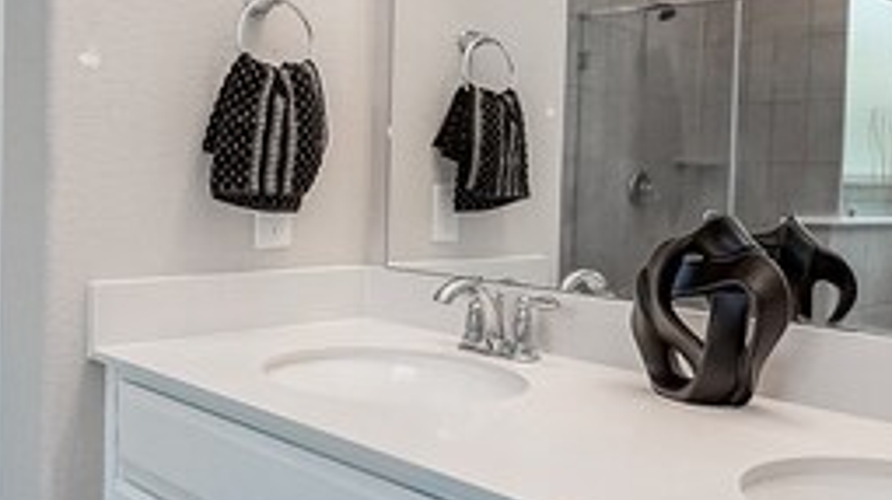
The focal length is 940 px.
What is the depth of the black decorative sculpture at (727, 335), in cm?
118.6
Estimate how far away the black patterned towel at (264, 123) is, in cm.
155.2
